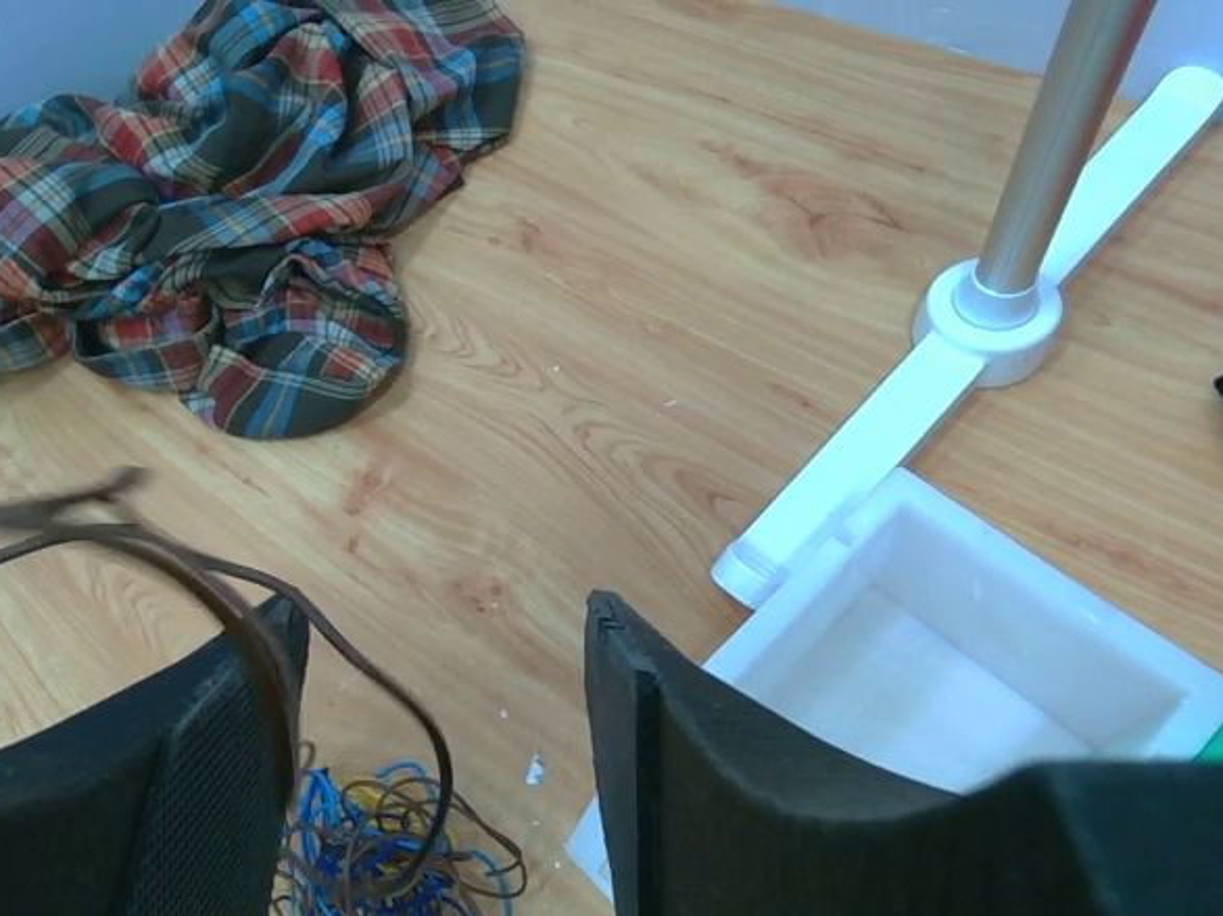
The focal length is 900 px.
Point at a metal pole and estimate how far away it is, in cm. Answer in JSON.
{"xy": [1023, 207], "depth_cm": 35.0}
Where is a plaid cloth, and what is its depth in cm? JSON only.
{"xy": [151, 230], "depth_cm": 47.9}
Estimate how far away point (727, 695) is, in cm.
9.9
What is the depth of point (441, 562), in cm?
43.2
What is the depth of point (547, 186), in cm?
53.9
